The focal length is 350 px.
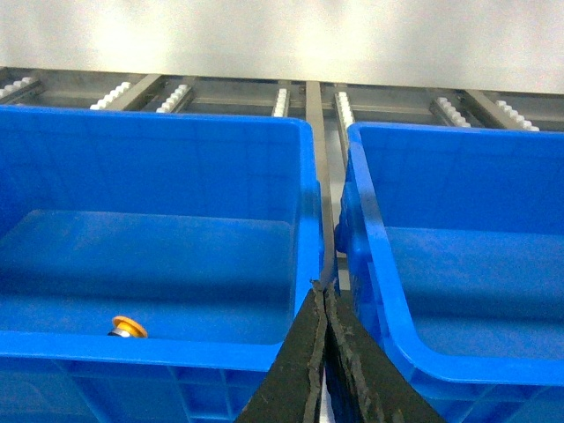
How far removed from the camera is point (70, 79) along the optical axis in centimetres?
101.9

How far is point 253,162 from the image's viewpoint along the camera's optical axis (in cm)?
46.1

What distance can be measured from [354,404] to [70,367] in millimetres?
190

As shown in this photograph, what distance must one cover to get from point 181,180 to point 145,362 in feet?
1.106

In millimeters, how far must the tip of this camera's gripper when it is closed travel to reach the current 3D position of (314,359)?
29

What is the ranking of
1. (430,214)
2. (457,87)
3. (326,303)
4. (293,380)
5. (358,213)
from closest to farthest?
1. (293,380)
2. (326,303)
3. (358,213)
4. (430,214)
5. (457,87)

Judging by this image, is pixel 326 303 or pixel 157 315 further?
pixel 157 315

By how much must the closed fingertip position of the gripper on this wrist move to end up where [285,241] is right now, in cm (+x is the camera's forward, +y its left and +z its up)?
(39.2, 1.2, -0.5)

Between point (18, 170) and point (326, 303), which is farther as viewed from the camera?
point (18, 170)

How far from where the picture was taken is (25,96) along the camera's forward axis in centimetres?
98.3

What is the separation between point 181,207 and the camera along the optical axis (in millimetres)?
516

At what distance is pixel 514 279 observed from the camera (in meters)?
0.465

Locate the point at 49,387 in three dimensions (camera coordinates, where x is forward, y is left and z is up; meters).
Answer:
(0.218, 0.145, -0.102)

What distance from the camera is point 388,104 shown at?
1011 millimetres

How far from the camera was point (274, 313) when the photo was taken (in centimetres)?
40.9

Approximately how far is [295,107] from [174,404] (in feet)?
2.857

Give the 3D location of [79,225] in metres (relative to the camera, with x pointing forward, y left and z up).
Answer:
(0.508, 0.297, -0.006)

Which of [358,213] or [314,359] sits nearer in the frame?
[314,359]

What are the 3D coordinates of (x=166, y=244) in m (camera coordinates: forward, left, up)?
(0.487, 0.165, -0.033)

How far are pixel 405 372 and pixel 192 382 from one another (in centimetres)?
12.0

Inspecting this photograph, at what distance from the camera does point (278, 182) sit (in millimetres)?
478

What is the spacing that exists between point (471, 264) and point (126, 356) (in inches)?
17.43

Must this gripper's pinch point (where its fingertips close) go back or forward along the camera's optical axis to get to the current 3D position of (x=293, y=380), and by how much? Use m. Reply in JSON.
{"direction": "back", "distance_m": 0.034}

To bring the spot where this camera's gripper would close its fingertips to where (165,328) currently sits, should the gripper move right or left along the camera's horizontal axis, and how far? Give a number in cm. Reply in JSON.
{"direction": "left", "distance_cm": 14.4}

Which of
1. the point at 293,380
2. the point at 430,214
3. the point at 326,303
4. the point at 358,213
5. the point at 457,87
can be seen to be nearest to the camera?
the point at 293,380

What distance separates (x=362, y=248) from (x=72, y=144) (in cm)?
39.9

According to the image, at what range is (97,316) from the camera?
0.402 meters
